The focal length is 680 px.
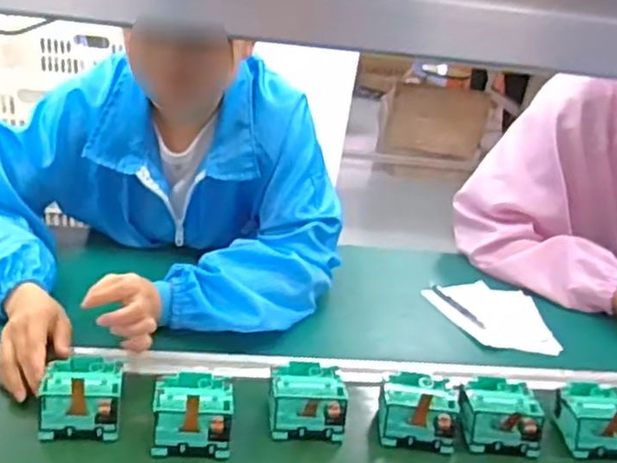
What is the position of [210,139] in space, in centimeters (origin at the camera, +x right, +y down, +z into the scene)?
(-12.7, -11.9, 87.1)

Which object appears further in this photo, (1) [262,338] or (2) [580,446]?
(1) [262,338]

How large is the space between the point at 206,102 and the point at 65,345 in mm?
375

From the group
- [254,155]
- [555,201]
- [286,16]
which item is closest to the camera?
[286,16]

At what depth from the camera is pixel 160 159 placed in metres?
0.871

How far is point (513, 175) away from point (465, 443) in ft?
1.638

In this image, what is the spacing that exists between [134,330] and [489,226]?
56.8cm

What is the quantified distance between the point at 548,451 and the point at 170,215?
0.525 meters

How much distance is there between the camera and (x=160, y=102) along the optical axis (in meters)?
0.892

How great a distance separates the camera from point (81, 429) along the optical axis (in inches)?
24.22

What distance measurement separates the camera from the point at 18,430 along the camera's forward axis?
2.034 feet

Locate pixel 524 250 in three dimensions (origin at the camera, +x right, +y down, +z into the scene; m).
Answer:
(0.306, 0.028, 0.988)

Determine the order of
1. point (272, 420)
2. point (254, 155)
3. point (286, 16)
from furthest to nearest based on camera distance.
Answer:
1. point (254, 155)
2. point (272, 420)
3. point (286, 16)

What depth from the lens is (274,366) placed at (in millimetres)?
709

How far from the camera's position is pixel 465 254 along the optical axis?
1.048 metres

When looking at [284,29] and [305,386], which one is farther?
[305,386]

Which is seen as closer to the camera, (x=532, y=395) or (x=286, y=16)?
(x=286, y=16)

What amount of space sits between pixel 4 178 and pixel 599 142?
834mm

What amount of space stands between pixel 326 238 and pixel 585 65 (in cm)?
66.5

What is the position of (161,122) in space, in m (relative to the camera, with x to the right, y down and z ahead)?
(-0.196, -0.146, 0.898)

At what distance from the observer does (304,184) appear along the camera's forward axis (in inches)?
33.91

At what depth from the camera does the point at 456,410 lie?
68.5 centimetres

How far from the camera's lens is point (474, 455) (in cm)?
67.7
